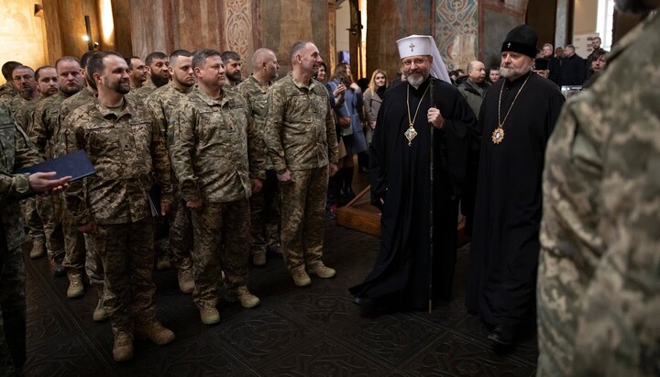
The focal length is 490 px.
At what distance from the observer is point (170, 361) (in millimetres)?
3328

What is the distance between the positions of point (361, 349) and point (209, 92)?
2.22 meters

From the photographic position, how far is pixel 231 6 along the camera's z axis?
23.4ft

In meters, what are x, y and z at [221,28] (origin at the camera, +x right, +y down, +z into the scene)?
(-1.65, -2.42, 7.38)

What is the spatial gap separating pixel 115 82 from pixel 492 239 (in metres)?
2.79

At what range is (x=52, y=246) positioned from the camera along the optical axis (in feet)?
16.3

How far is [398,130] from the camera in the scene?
3.91 meters

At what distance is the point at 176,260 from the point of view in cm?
457

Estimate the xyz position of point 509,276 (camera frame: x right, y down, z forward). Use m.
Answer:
(1.24, 0.61, 3.36)

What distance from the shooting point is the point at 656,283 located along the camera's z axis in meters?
0.76

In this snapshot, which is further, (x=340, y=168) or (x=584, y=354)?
(x=340, y=168)

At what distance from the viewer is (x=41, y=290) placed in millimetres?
4648

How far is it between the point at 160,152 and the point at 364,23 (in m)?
17.2

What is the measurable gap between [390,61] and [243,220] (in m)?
6.24

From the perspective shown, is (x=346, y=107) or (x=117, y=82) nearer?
(x=117, y=82)

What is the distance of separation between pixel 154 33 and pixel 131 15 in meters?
1.43

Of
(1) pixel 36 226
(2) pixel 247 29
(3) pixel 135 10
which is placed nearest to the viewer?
(1) pixel 36 226

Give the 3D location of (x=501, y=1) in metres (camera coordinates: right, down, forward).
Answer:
(3.15, -3.43, 8.91)

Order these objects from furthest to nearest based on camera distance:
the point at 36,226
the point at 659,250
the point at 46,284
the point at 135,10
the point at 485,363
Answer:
the point at 135,10, the point at 36,226, the point at 46,284, the point at 485,363, the point at 659,250

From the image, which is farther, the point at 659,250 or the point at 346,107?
the point at 346,107

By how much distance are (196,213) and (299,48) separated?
1759mm

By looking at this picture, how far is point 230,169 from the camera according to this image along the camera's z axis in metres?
3.74

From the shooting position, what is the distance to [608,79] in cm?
88
